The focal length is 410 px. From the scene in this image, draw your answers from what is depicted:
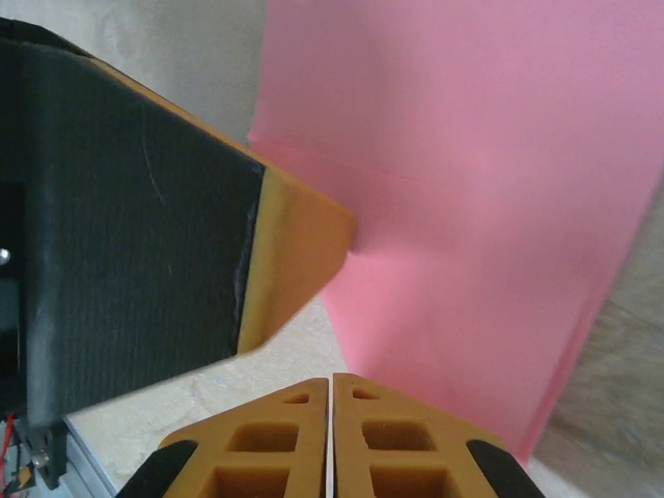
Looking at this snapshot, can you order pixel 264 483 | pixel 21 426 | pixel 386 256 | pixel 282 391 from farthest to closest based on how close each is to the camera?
pixel 21 426
pixel 386 256
pixel 282 391
pixel 264 483

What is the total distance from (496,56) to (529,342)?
58 millimetres

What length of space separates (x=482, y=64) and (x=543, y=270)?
0.140 feet

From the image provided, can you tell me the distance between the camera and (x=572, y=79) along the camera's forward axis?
7.2 cm

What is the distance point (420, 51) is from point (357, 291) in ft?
0.196

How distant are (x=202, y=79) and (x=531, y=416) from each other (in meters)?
0.133

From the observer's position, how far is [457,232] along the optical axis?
9.1 centimetres

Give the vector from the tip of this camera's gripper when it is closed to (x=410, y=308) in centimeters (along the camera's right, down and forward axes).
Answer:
(1.9, -1.9, 0.7)

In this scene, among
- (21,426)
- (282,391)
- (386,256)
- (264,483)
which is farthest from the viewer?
(21,426)

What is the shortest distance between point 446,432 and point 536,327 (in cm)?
3.2

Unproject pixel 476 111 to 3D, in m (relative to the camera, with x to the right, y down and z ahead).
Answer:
(0.030, -0.028, 0.083)

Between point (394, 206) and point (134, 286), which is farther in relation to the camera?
point (394, 206)

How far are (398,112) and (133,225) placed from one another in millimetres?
63

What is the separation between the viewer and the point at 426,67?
8.8cm

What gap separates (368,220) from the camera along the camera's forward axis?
104 millimetres

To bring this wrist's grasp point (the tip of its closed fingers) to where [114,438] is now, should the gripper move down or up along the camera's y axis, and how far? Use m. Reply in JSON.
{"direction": "down", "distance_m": 0.079}

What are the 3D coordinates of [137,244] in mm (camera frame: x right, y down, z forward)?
(-29, 0, 61)

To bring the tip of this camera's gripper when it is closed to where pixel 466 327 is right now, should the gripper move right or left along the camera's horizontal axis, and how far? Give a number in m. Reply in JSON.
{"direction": "right", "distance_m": 0.031}

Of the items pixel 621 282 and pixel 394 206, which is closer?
pixel 621 282

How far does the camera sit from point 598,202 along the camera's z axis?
73mm

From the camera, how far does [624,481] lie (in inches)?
3.10

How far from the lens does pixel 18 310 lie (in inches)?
2.48

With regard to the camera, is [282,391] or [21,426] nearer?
[282,391]

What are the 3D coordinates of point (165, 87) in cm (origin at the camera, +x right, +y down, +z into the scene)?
(-5.9, -5.7, 14.7)

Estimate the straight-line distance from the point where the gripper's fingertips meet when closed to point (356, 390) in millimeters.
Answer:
13

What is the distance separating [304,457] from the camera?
0.060 meters

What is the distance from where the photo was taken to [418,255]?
97 millimetres
